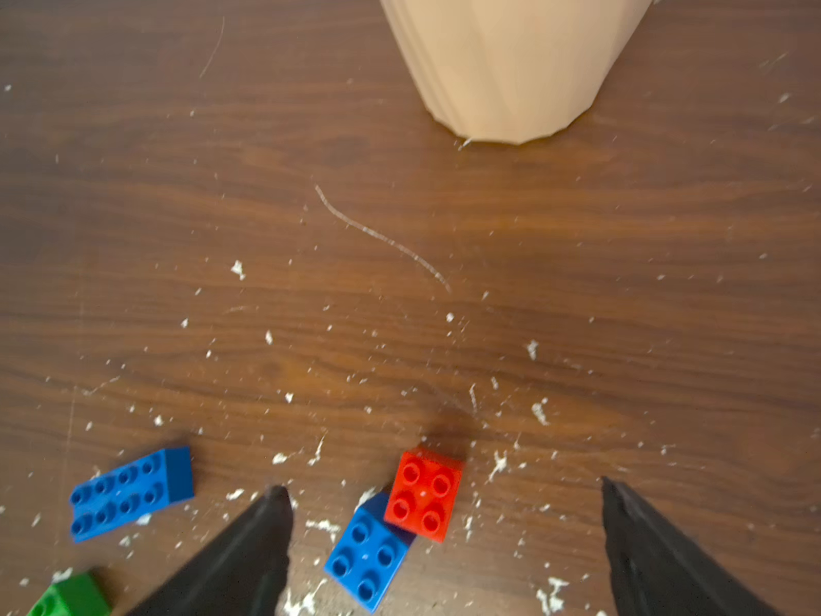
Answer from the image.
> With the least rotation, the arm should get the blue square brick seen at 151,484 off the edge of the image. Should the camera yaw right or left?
right
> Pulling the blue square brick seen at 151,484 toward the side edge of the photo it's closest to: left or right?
left
